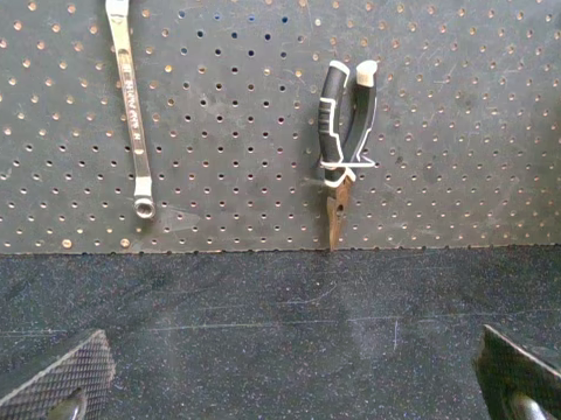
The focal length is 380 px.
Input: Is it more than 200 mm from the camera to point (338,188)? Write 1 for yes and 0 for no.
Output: 1
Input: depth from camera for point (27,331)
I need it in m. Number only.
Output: 0.277
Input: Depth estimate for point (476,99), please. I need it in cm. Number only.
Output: 32.8
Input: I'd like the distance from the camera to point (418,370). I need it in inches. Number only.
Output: 10.4
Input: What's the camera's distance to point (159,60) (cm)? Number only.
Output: 29.1
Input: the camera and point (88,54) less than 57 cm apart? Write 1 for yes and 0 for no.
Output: 1
